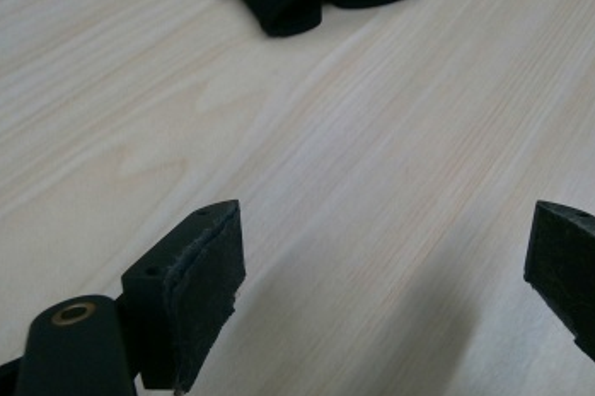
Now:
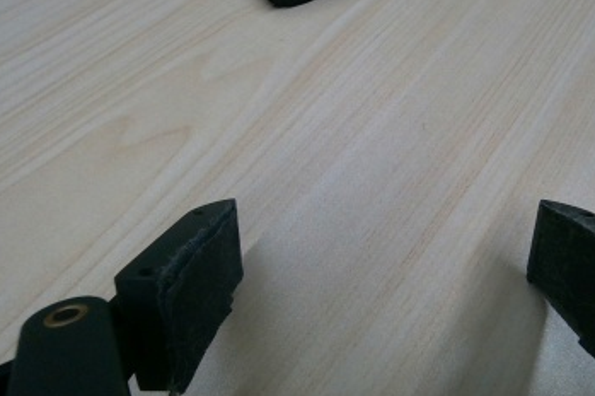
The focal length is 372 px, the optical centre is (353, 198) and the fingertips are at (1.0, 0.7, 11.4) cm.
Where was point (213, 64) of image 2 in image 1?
[208, 95]
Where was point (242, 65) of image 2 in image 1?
[237, 97]
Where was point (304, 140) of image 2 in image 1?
[300, 175]
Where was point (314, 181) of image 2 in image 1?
[312, 213]
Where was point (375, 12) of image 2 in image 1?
[367, 48]
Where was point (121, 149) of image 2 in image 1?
[119, 181]
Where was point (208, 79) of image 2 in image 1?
[204, 111]
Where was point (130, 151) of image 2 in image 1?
[127, 183]
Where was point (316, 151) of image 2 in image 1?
[311, 185]
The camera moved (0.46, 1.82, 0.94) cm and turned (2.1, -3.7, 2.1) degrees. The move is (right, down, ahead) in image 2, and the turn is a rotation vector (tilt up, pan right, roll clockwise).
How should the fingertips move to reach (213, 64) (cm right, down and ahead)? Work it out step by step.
Same point in image 1: (208, 95)
Lens distortion: small
Without the rotation = (208, 95) rotated by (-2.1, 3.7, -2.1) degrees = (233, 116)
Disparity in y = 116 - 64 = 52 px
Pixels from centre = 116 - 198 = -82 px
Depth = (focal length * move down - pixels from centre * move ahead) / disparity = (372 * 1.82 - (-82) * 0.94) / 52 = (677.04 - (-77.08)) / 52 = 754.12 / 52 = 14.5 cm
Right of the camera = (x - centre x) * depth / focal length = (213 - 353) * 14.5 / 372 = -5.5 cm
Down from the camera = (y - centre y) * depth / focal length = (64 - 198) * 14.5 / 372 = -5.2 cm
Offset = (right, down, depth) - fingertips = (-5.5, -5.2, 14.5) - (1.0, 0.7, 11.4) = (-6.5, -5.9, 3.1) cm
Between the fingers? no
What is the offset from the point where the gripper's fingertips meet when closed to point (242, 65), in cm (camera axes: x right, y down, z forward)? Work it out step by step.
Same point in image 1: (237, 97)
Lens distortion: small
Without the rotation = (237, 97) rotated by (-2.1, 3.7, -2.1) degrees = (261, 117)
Disparity in y = 117 - 65 = 52 px
Pixels from centre = 117 - 198 = -81 px
Depth = (focal length * move down - pixels from centre * move ahead) / disparity = (372 * 1.82 - (-81) * 0.94) / 52 = (677.04 - (-76.14)) / 52 = 753.18 / 52 = 14.5 cm
Right of the camera = (x - centre x) * depth / focal length = (242 - 353) * 14.5 / 372 = -4.3 cm
Down from the camera = (y - centre y) * depth / focal length = (65 - 198) * 14.5 / 372 = -5.2 cm
Offset = (right, down, depth) - fingertips = (-4.3, -5.2, 14.5) - (1.0, 0.7, 11.4) = (-5.3, -5.9, 3.1) cm
Between the fingers? no
